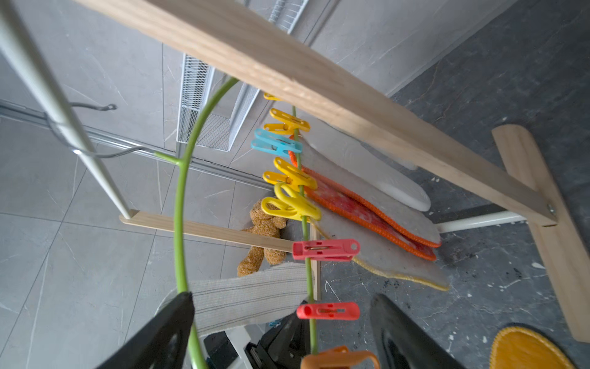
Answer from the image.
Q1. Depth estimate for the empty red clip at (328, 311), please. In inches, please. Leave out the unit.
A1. 6

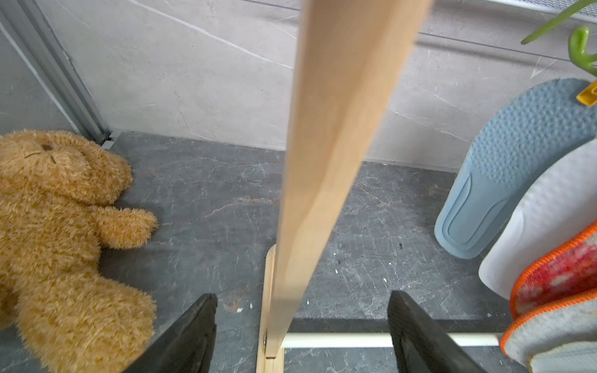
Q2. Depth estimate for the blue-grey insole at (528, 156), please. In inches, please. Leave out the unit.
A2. 9

